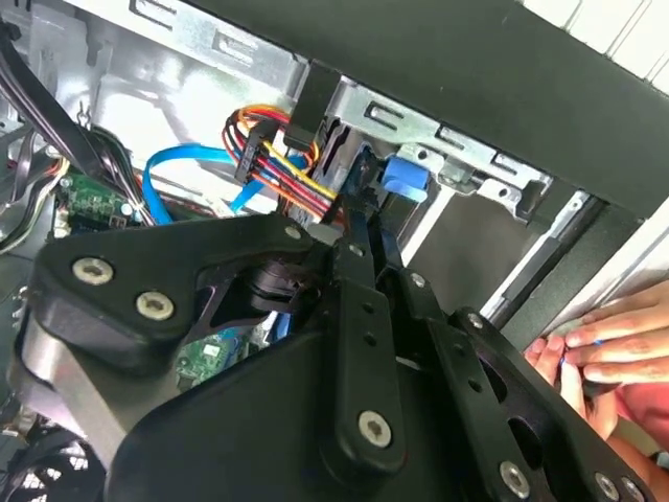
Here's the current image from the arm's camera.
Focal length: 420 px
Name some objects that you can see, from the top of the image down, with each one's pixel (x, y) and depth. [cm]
black cable bundle: [19, 85]; 15.1 cm
black cable bundle: [115, 158]; 22.4 cm
multicolored power cable: [293, 183]; 15.8 cm
green circuit board: [85, 197]; 29.5 cm
black cable bundle: [23, 226]; 29.8 cm
green circuit board: [198, 361]; 39.0 cm
black computer fan: [56, 465]; 34.3 cm

